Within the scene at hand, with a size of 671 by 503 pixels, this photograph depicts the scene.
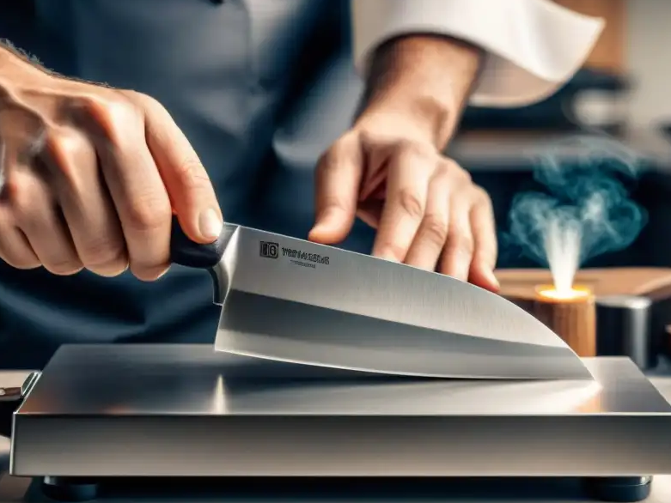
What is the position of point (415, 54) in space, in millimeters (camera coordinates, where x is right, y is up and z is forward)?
(92, 226, 1267)

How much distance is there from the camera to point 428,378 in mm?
808

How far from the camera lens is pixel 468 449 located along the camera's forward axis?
71 cm

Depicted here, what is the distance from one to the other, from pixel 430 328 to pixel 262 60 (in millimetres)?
593

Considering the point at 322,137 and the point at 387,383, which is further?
the point at 322,137

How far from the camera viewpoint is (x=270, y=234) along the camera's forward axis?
78cm

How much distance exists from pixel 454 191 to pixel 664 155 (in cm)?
174

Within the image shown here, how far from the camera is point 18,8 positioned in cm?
124

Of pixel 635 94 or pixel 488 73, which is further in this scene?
pixel 635 94

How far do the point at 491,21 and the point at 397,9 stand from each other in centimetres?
11

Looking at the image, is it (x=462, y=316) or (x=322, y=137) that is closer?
(x=462, y=316)

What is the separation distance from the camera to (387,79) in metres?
1.24

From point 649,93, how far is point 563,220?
272 centimetres

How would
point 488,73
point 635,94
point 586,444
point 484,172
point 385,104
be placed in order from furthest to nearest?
point 635,94
point 484,172
point 488,73
point 385,104
point 586,444

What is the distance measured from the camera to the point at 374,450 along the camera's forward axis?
0.71m

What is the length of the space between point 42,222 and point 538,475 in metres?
0.37

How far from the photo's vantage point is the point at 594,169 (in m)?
2.74

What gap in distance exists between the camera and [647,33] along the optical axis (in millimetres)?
3802

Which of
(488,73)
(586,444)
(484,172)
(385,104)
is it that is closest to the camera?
(586,444)

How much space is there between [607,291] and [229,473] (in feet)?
1.96

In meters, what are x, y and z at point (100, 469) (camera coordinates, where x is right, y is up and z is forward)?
(-0.15, -0.14, 0.71)

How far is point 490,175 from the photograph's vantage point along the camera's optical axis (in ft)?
8.61

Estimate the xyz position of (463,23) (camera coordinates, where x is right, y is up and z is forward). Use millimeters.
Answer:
(146, 260, 1257)
